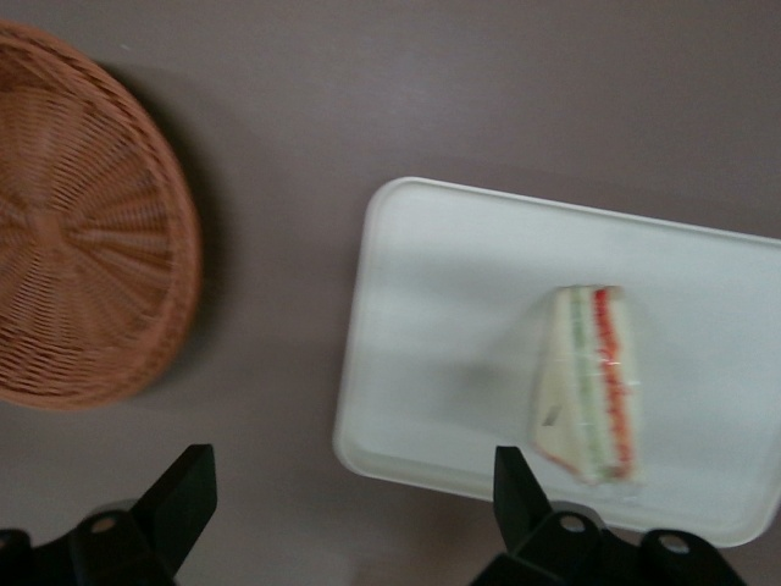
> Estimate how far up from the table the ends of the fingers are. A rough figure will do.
approximately 23 cm
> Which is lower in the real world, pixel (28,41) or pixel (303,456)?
pixel (303,456)
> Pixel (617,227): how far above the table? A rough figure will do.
approximately 0 cm
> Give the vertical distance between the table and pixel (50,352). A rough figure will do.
approximately 2 cm
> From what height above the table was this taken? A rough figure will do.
approximately 38 cm
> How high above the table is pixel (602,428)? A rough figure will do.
approximately 8 cm
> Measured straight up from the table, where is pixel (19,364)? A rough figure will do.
approximately 3 cm
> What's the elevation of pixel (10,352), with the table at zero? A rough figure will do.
approximately 3 cm
